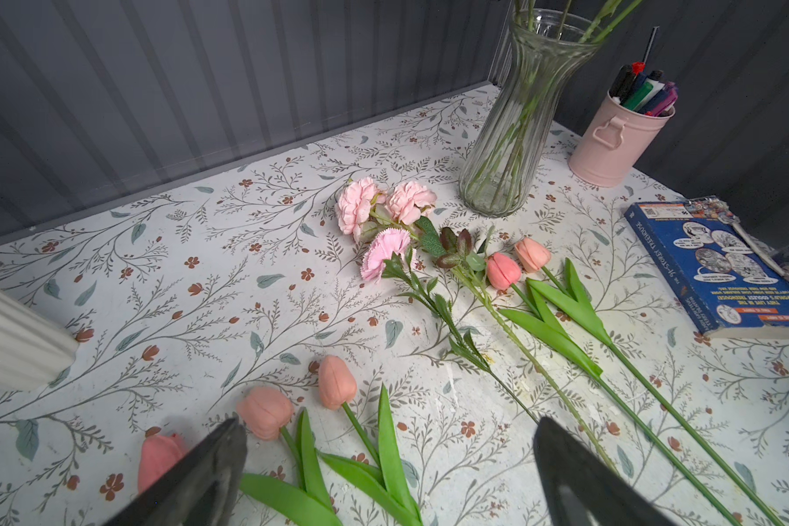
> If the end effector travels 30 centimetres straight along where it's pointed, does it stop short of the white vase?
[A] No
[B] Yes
A
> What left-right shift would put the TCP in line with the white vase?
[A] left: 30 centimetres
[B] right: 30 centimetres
A
